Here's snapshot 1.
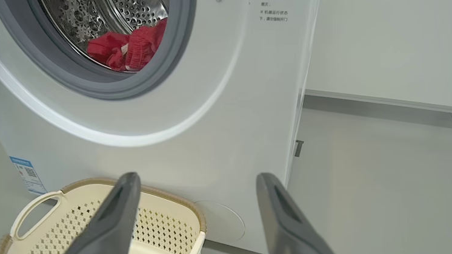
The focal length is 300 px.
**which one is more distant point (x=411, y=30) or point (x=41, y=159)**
point (x=411, y=30)

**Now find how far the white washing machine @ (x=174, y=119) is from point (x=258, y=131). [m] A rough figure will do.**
0.12 m

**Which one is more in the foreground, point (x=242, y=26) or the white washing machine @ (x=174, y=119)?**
point (x=242, y=26)

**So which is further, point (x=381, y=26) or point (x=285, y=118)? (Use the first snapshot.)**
point (x=381, y=26)

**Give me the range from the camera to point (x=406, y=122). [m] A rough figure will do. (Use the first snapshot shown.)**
1.00 m

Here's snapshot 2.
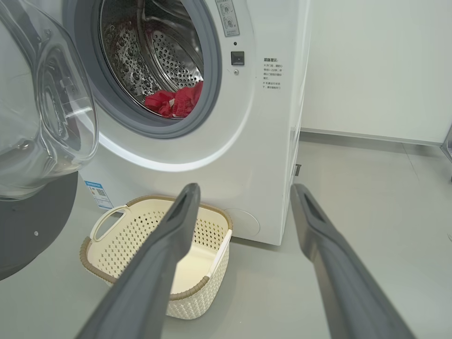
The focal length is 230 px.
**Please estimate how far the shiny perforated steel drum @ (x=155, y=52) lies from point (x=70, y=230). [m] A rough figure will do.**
0.64 m

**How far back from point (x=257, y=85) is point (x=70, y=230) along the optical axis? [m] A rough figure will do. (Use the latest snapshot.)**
0.33 m

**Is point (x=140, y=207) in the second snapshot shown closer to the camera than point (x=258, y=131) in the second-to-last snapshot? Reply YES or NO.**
NO

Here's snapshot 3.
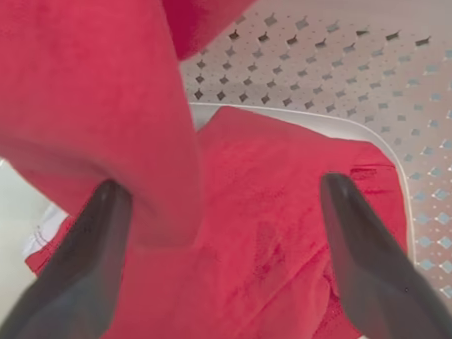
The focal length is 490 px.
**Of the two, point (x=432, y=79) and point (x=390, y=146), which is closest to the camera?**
point (x=432, y=79)

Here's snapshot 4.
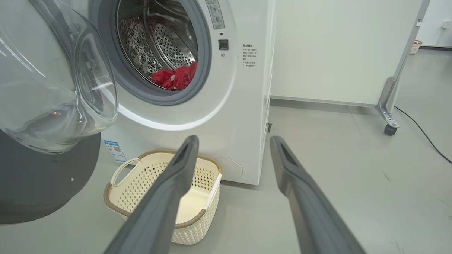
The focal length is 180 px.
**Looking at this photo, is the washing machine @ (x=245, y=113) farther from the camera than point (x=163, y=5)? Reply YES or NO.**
NO

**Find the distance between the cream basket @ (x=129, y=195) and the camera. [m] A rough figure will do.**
0.52 m

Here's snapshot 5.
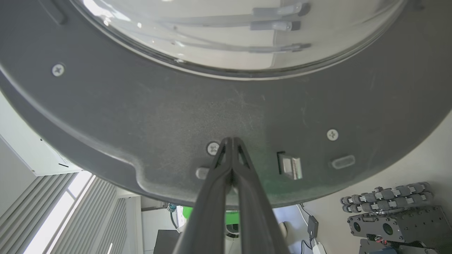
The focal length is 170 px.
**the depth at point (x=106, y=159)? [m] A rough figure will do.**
0.12 m

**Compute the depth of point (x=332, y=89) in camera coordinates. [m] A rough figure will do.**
0.14 m

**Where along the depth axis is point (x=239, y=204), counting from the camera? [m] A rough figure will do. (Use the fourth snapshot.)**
0.57 m

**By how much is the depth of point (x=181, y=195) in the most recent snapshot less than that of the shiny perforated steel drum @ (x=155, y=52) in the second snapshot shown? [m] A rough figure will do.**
0.68 m

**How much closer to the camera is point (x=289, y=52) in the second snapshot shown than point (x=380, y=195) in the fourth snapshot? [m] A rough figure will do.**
0.22 m

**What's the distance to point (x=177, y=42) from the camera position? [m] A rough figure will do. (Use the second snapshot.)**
0.77 m

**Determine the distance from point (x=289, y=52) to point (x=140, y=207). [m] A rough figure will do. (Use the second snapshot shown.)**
0.47 m

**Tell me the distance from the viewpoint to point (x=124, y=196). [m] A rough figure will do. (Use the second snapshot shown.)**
0.64 m

